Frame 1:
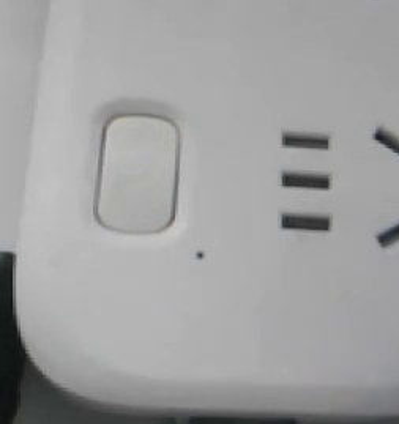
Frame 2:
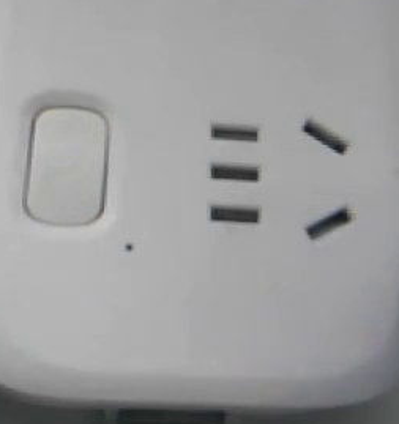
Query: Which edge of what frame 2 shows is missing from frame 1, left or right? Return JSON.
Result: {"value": "right"}
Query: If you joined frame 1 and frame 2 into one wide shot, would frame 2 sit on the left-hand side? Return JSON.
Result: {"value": "no"}
